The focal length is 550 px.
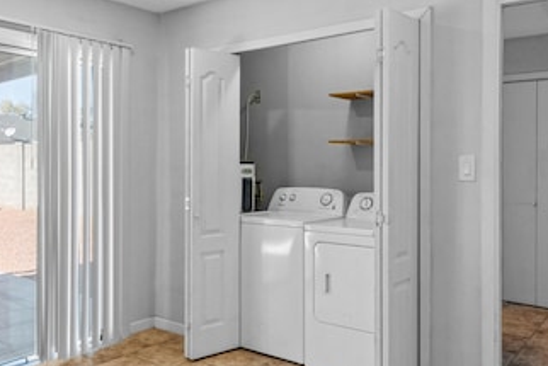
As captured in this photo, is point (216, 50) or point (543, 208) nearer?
point (216, 50)

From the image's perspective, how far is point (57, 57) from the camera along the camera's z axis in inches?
141

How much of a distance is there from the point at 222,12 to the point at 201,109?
797 millimetres

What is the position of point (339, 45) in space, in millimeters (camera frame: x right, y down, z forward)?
(497, -1050, 4284)

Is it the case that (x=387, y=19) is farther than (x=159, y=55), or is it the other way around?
(x=159, y=55)

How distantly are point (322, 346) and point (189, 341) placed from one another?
2.86 ft

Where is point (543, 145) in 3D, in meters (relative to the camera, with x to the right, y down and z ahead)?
(2.45, -0.34, 5.11)

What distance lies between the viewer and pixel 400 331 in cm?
279

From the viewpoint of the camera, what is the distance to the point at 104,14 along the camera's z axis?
155 inches

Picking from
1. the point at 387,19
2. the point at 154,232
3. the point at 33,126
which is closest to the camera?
the point at 387,19

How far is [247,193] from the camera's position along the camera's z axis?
4.14 metres

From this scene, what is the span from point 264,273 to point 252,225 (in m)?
0.34

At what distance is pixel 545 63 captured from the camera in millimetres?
5064

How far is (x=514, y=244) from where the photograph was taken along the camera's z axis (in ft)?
17.3

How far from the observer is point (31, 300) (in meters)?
3.61

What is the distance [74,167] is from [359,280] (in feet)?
6.57

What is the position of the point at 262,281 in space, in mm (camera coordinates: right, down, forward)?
(-78, 675, 3759)

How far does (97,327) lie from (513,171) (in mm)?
3940

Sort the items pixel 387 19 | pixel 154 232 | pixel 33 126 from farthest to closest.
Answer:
1. pixel 154 232
2. pixel 33 126
3. pixel 387 19

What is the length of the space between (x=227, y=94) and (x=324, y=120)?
3.01 ft

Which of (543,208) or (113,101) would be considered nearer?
(113,101)

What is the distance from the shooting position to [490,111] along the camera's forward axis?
2738mm

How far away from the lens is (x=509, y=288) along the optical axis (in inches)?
208
